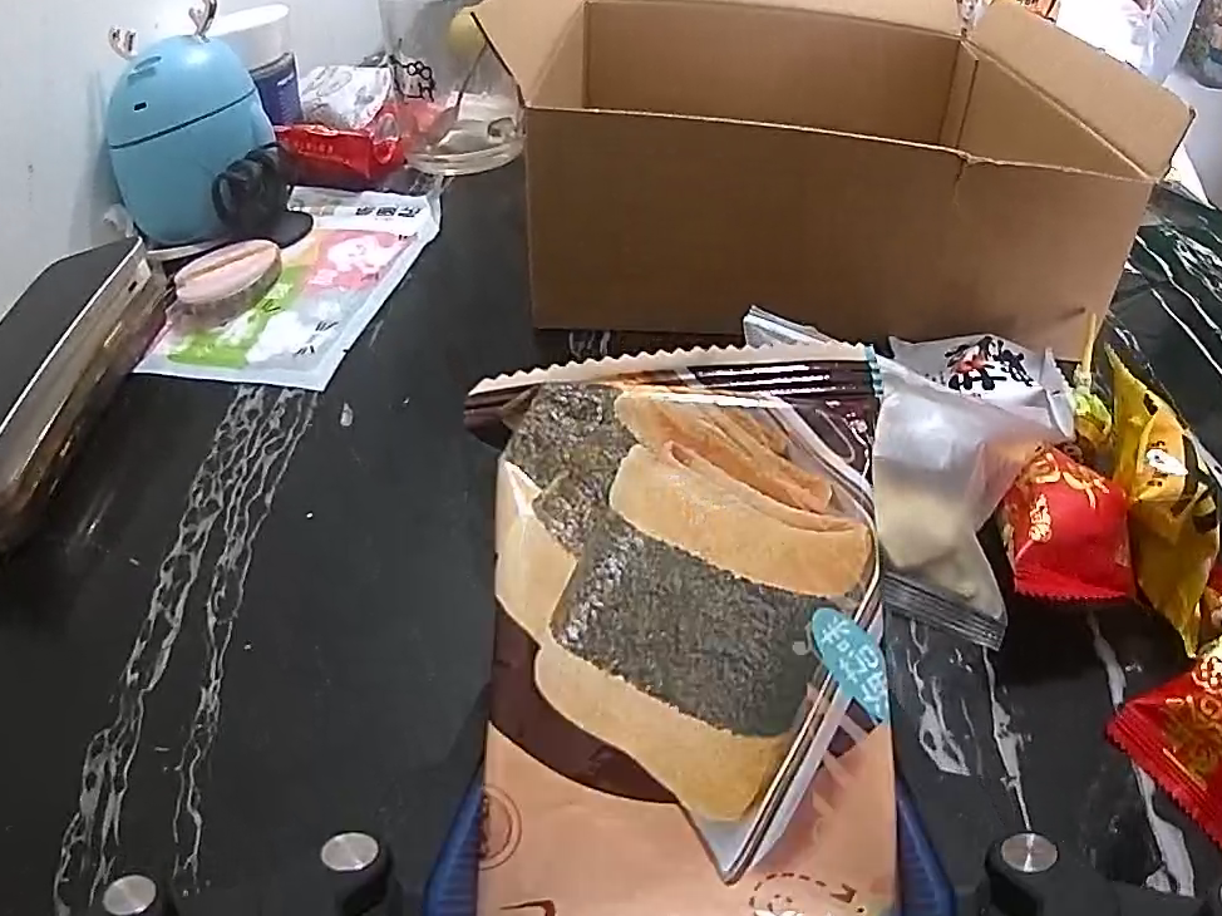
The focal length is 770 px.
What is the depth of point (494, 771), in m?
0.090
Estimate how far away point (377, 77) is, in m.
0.435
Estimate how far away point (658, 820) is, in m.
0.089
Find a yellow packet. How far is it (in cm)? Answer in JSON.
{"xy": [1174, 513], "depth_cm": 17.9}
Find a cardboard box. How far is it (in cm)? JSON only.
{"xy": [763, 106], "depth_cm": 43.0}
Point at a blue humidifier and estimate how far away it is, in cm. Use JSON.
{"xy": [185, 112], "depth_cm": 27.0}
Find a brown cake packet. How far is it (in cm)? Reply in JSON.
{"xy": [686, 763], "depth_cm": 9.2}
